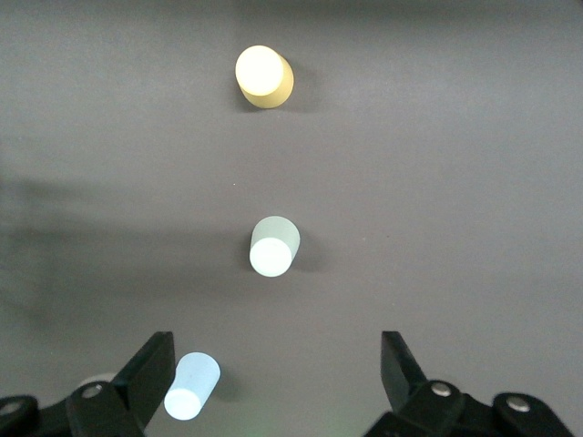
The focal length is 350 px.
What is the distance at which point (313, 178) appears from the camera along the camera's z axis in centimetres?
52.9

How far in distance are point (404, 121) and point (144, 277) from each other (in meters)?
0.473

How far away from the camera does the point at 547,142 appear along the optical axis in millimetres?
504

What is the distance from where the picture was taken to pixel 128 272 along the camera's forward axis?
0.576 meters

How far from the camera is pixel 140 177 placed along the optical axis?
537 millimetres

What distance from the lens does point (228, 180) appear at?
53.4cm

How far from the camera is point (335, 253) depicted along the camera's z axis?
1.823ft

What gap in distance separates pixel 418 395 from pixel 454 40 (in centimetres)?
50.9

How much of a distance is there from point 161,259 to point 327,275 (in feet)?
0.881

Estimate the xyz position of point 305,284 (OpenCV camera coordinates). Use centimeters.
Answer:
(1.9, 10.4, 57.0)

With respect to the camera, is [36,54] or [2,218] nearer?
[36,54]

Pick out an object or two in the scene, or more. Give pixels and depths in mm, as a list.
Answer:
- blue cup (190, 386): 535 mm

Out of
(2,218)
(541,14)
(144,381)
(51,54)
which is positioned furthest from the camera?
(2,218)

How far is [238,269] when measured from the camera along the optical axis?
0.568 metres

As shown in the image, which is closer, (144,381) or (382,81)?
(144,381)

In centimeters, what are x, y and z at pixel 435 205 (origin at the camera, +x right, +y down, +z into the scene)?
(21.5, -2.2, 53.2)

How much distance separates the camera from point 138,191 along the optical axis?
54.3cm

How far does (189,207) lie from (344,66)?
1.008 ft
